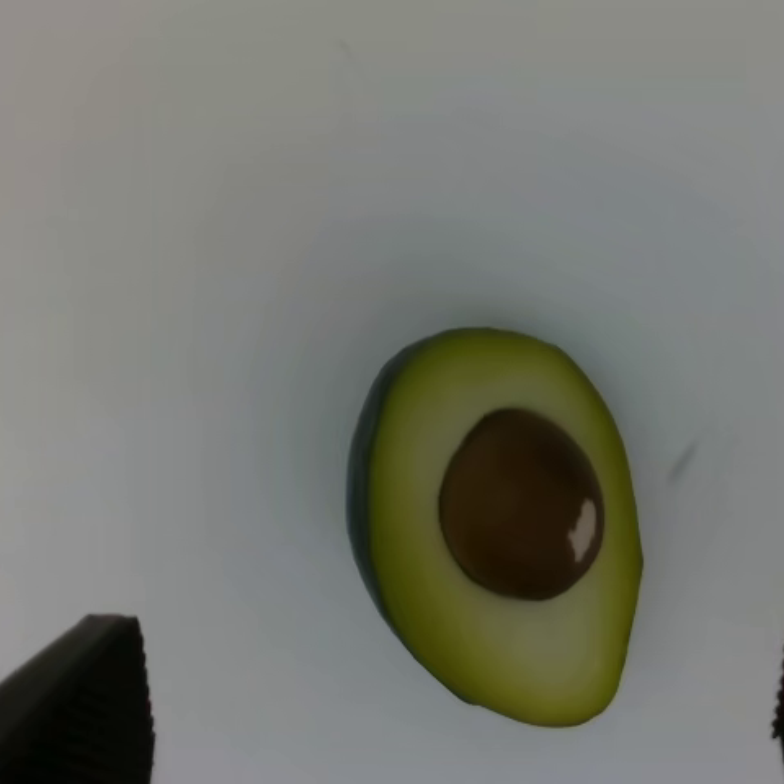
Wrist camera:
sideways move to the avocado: Right by 8 millimeters.
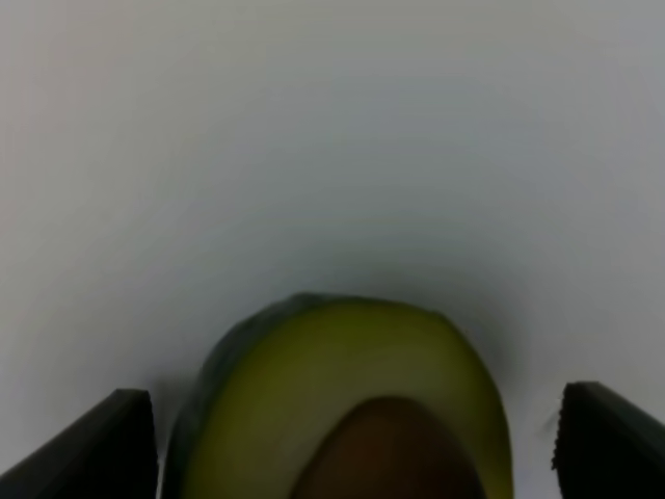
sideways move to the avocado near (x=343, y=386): Left by 3 millimeters.
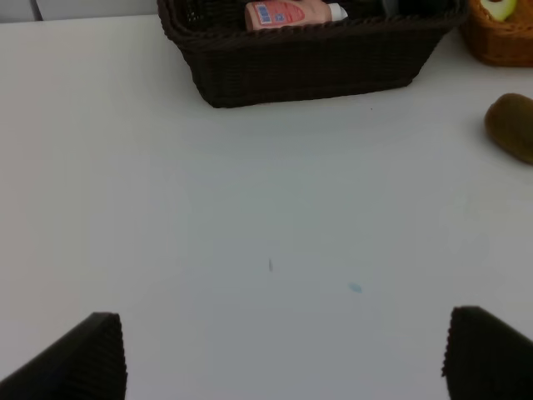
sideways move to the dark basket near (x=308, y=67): Right by 37 millimeters.
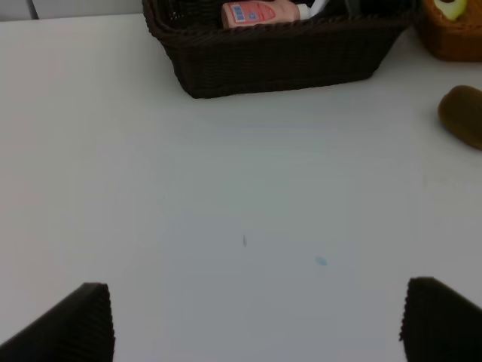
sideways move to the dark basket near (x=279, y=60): Right by 38 millimeters.
